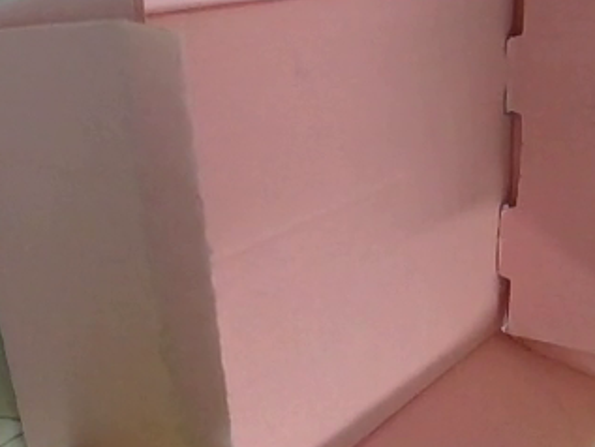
Hey, which is nearer the camera, pixel [154, 361] or pixel [594, 213]?
[a] pixel [594, 213] [b] pixel [154, 361]
[b] pixel [154, 361]
Identify whichever of pixel [361, 87] and pixel [8, 340] lies farther from the camera.
[a] pixel [361, 87] [b] pixel [8, 340]
[a] pixel [361, 87]
Would you say pixel [241, 263] is behind pixel [502, 387], depth-wise, from the camera's view?
[a] Yes [b] No
[b] No
So how far away from us is pixel [425, 269] in this picture?
[a] 18cm [b] 31cm [c] 52cm
[a] 18cm
Taking depth into account, what's the distance between pixel [154, 361] and pixel [241, 263]?
[a] 22cm [b] 12cm [c] 6cm
[c] 6cm
